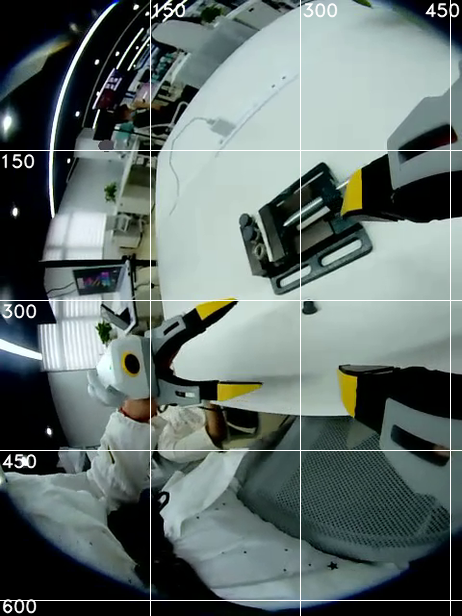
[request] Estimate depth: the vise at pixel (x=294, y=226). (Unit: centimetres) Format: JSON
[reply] {"answer_cm": 23.4}
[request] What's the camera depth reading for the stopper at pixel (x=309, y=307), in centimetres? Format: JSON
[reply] {"answer_cm": 24.2}
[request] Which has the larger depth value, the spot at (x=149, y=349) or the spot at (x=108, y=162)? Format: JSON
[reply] {"answer": "spot at (x=108, y=162)"}
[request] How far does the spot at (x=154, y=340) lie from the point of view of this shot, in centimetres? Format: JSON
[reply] {"answer_cm": 24.3}
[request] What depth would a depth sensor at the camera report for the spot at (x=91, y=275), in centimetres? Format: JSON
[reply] {"answer_cm": 67.9}
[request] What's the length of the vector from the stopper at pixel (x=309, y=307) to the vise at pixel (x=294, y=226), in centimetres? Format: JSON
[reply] {"answer_cm": 10.0}
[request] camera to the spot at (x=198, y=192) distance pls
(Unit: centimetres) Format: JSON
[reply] {"answer_cm": 47.7}
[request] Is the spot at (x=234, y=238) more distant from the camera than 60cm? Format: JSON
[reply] {"answer": false}
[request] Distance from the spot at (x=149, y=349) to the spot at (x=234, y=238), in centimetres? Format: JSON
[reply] {"answer_cm": 24.4}
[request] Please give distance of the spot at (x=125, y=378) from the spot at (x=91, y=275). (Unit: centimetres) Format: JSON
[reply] {"answer_cm": 74.7}
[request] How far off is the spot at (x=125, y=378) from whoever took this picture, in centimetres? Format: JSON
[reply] {"answer_cm": 17.6}
